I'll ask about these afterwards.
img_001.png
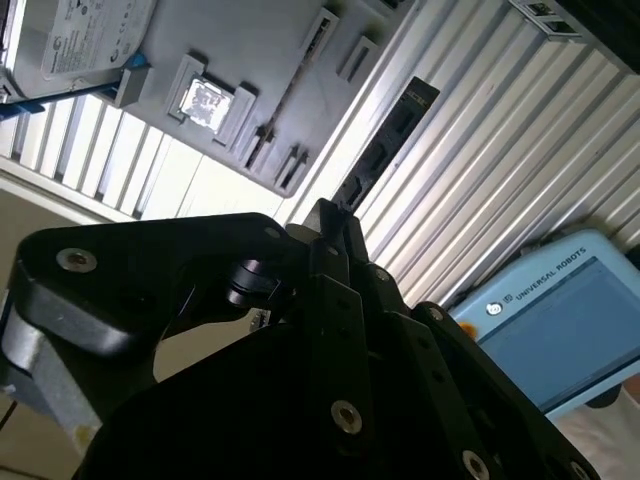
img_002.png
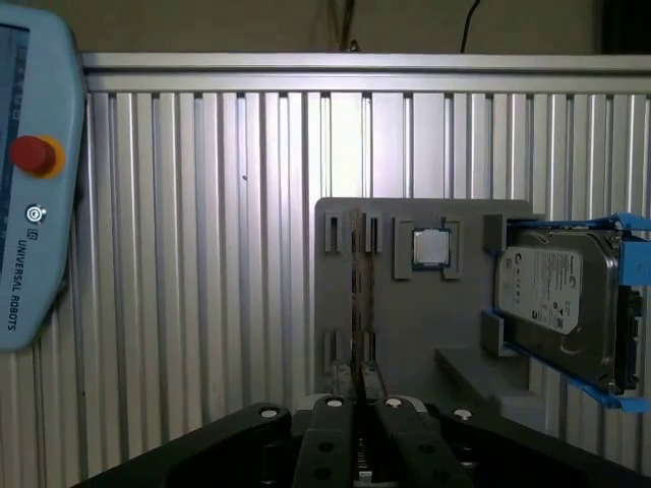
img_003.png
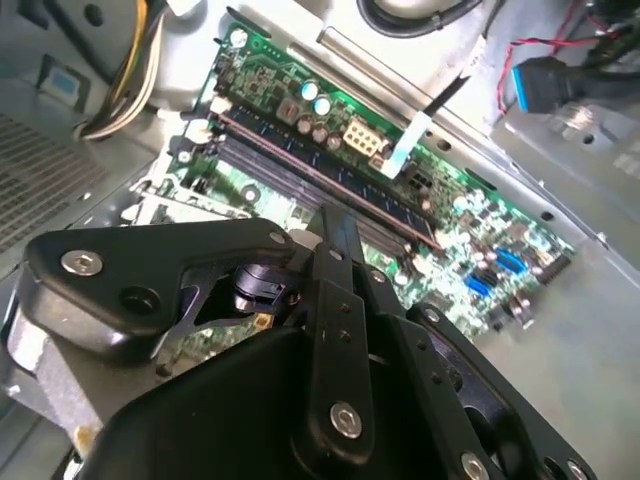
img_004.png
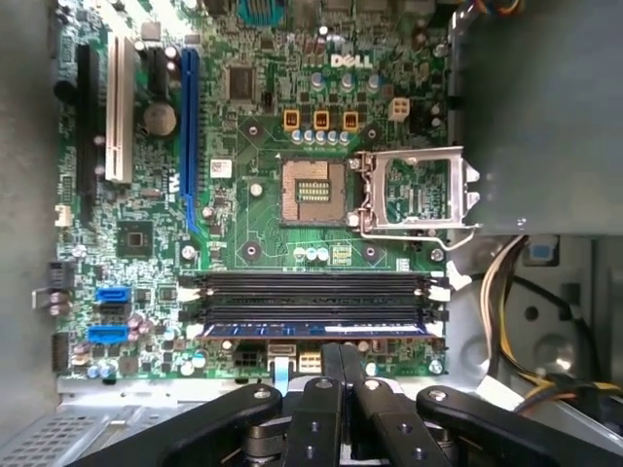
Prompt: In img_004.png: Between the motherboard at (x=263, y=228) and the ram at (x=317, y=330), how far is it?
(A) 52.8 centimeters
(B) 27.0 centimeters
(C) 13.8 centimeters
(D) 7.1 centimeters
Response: (D) 7.1 centimeters

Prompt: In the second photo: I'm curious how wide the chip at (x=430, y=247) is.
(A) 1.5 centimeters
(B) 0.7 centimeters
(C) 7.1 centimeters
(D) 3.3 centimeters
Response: (D) 3.3 centimeters

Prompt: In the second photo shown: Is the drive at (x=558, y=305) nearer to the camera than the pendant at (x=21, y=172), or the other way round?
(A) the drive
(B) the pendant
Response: (A) the drive

